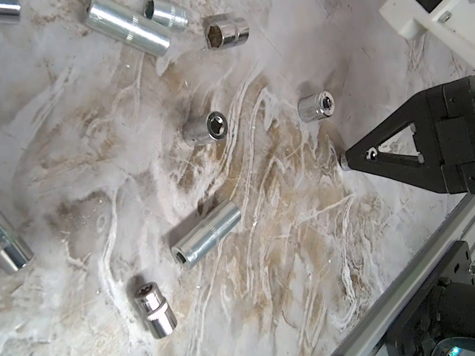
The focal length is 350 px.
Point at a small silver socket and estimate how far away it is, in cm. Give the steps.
Position in the image: (151, 301)
Endpoints: (142, 286), (168, 334)
Size in pixels = sqrt((168 - 142)**2 + (334 - 286)**2) = 55 px
Actual size ~ 2.8 cm
Distance = focal length * actual size / size in pixels = 350 * 2.8 / 55 = 17.8 cm
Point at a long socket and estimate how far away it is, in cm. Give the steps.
Position in the image: (221, 220)
Endpoints: (178, 260), (236, 206)
Size in pixels = sqrt((236 - 178)**2 + (260 - 206)**2) = 79 px
Actual size ~ 4.8 cm
Distance = focal length * actual size / size in pixels = 350 * 4.8 / 79 = 21.3 cm
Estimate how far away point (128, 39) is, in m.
0.20
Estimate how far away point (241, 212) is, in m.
0.23
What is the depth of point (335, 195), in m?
0.31
